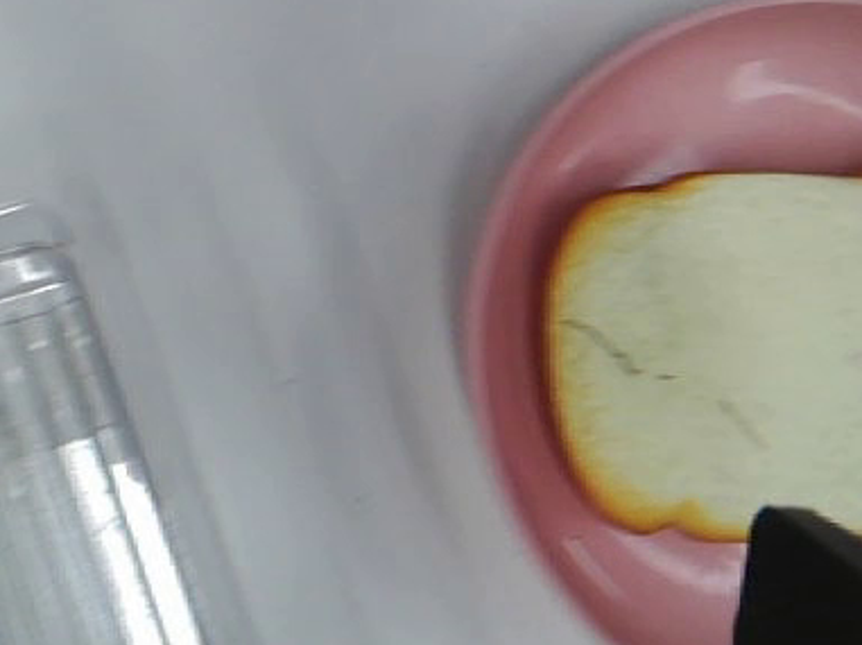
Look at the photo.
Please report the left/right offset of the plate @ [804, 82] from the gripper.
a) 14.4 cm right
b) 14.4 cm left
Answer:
a)
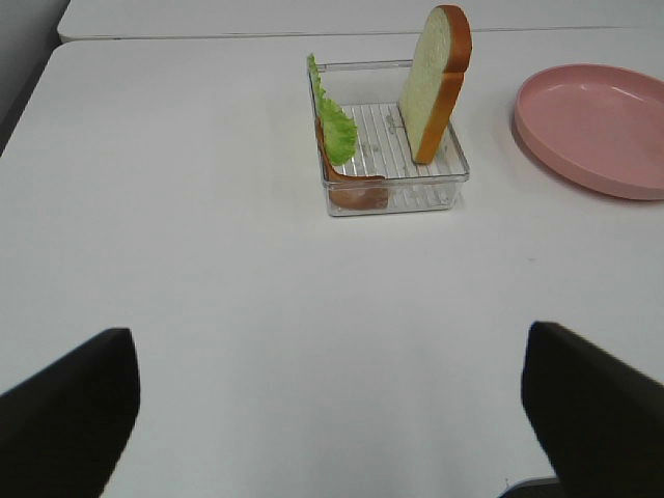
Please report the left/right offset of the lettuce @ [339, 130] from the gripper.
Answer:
1.6 cm right.
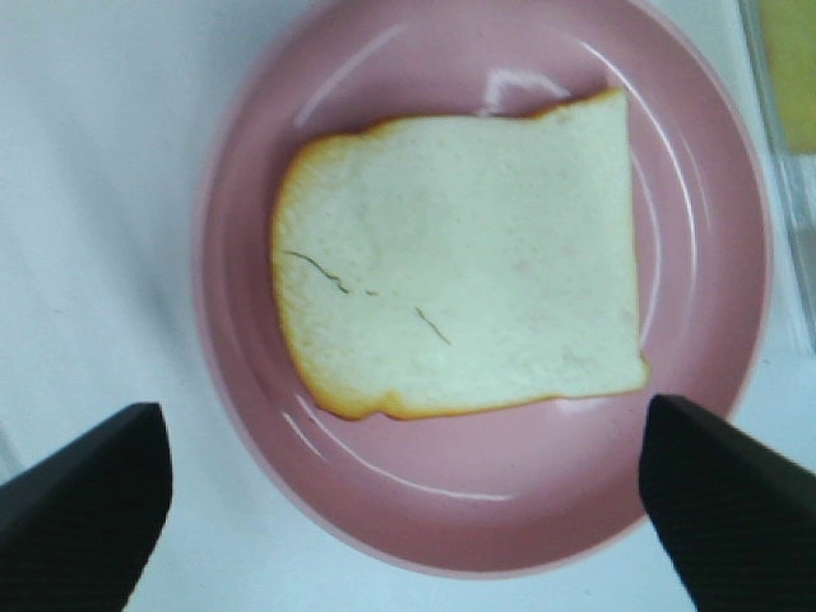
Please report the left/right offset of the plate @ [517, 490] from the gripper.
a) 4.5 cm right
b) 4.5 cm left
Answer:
a)
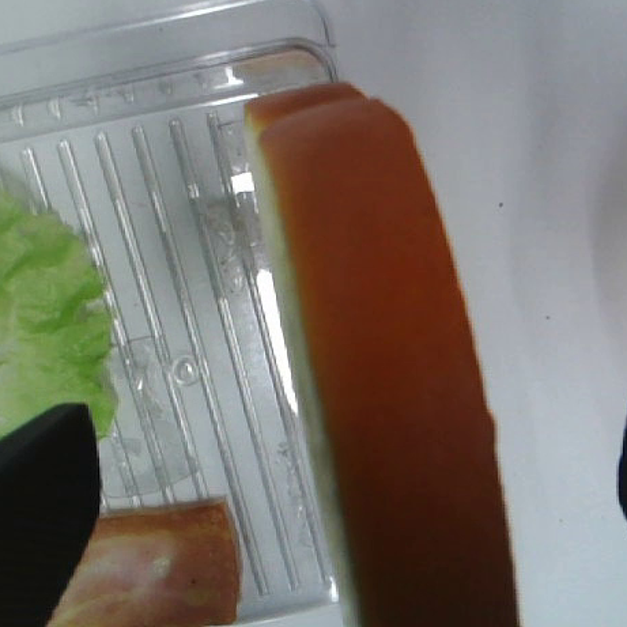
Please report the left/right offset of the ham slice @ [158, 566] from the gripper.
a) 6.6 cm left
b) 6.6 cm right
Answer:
a)
